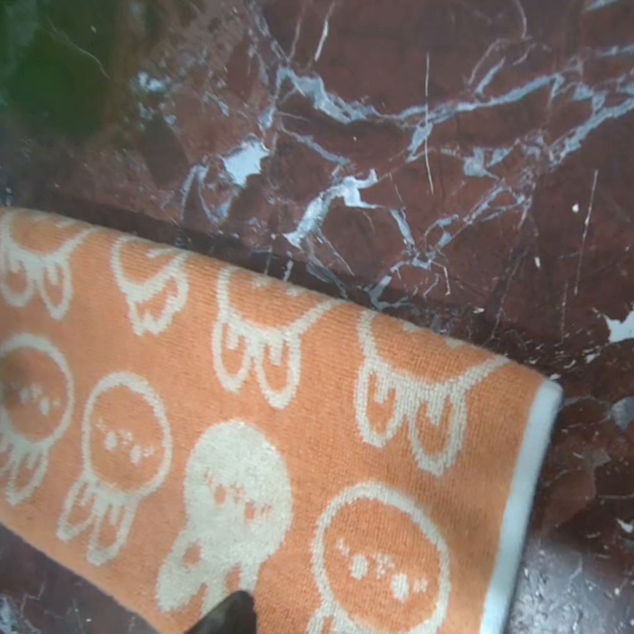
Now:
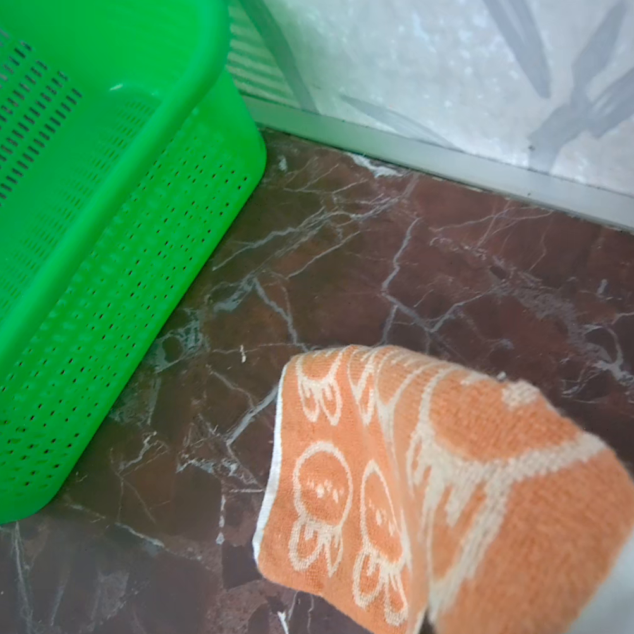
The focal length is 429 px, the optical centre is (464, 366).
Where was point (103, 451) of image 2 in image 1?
out of view
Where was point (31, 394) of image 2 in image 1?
out of view
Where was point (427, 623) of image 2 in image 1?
moved
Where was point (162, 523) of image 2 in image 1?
out of view
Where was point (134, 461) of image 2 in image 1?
out of view
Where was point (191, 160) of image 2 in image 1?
out of view
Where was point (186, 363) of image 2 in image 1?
out of view
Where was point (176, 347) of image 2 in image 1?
out of view
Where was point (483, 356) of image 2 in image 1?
out of view
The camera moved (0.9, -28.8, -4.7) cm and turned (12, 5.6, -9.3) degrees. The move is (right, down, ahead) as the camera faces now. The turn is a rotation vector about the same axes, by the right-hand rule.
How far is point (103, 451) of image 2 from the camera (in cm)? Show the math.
Match in image 1: out of view, so can't triangulate
Depth ≈ 30.1 cm
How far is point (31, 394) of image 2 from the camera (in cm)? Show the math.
Match in image 1: out of view, so can't triangulate
Depth ≈ 23.8 cm
